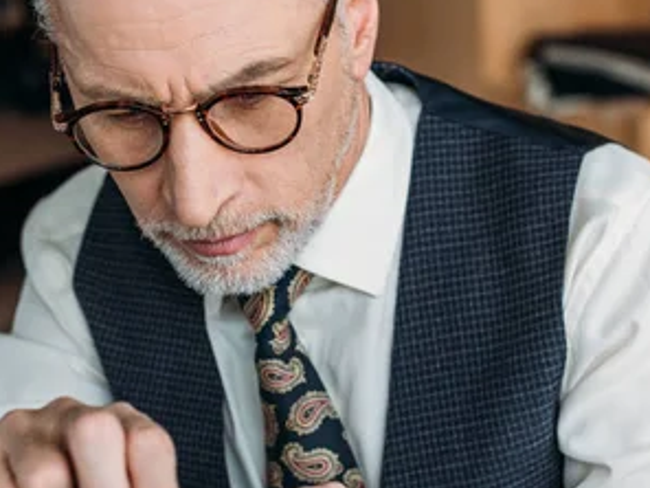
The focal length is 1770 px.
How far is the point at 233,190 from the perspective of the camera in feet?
4.49

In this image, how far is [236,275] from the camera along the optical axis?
1428mm

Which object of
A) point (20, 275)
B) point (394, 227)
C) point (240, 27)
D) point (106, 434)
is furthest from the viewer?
point (20, 275)

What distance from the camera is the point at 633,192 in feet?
4.76

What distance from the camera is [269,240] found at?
1.43m

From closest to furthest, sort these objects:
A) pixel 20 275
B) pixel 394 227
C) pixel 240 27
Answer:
pixel 240 27, pixel 394 227, pixel 20 275

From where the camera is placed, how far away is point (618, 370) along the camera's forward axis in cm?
140

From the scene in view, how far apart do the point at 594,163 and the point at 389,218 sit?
0.18m

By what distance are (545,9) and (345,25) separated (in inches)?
113

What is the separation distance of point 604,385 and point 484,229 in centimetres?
19

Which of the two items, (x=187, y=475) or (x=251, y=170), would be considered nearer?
(x=251, y=170)

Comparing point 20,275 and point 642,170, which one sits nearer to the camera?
point 642,170

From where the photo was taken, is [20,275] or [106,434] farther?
[20,275]

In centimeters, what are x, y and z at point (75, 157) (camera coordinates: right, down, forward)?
(-66, -23, 474)

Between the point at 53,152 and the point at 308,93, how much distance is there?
335cm

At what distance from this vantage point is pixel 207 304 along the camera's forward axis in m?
1.61

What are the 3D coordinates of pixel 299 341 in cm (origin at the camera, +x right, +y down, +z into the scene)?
(-2, 9, 157)

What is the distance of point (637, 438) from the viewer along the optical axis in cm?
139

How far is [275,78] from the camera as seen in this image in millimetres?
1341

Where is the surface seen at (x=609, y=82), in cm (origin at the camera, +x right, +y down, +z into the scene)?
(64, -36, 397)

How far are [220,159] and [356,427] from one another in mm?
320

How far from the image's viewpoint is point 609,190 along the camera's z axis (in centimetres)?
146

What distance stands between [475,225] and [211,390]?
0.95ft
